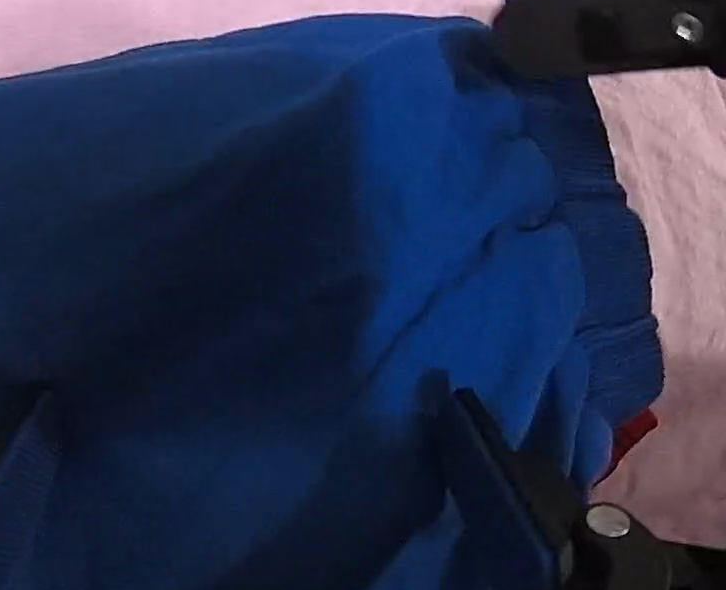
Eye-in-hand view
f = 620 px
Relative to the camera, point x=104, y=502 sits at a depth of 3.8 in.
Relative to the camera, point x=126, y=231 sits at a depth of 3.9 in.
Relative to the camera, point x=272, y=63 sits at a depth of 4.3 in.
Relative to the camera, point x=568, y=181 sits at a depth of 5.2 in.
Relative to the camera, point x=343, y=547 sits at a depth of 4.3 in.
